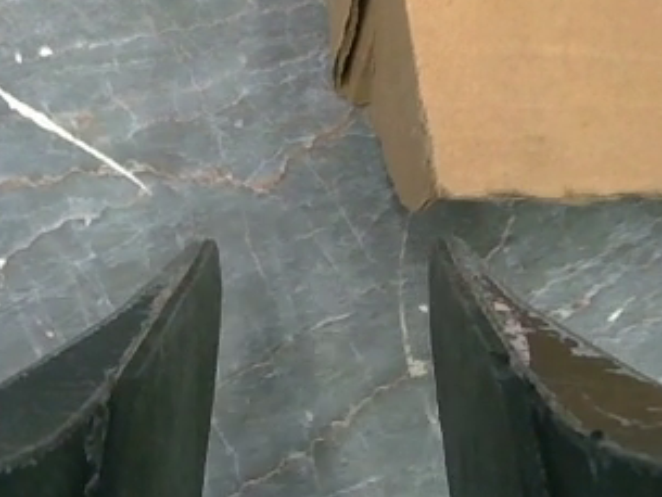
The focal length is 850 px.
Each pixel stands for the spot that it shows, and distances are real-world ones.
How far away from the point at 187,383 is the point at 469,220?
4.91 inches

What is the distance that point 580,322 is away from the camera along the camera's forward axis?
0.219m

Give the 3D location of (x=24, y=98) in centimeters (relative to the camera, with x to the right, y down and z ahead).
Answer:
(-8.1, -4.0, 22.0)

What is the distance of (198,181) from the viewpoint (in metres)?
0.218

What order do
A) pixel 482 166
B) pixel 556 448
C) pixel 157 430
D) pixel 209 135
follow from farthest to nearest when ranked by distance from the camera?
pixel 209 135, pixel 482 166, pixel 157 430, pixel 556 448

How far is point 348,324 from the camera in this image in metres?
0.210

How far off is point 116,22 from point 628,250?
153 millimetres

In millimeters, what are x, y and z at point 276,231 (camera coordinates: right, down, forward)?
(-14, -5, 216)

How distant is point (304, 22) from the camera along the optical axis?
0.239m

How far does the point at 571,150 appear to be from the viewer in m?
0.155

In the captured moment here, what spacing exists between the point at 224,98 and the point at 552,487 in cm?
17.6

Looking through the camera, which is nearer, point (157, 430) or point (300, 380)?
point (157, 430)

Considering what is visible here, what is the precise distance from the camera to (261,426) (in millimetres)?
199

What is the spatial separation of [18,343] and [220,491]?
5.7cm

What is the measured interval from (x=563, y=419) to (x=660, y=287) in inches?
6.38

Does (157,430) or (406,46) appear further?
(406,46)

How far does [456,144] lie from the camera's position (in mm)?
151

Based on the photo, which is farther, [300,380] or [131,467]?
[300,380]

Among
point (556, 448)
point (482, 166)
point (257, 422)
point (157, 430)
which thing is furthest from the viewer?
point (257, 422)

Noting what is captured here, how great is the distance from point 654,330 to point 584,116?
0.279 feet

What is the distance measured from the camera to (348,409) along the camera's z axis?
0.203m

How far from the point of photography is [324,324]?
0.210 m

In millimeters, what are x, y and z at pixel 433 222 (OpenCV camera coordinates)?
(27, -7, 223)
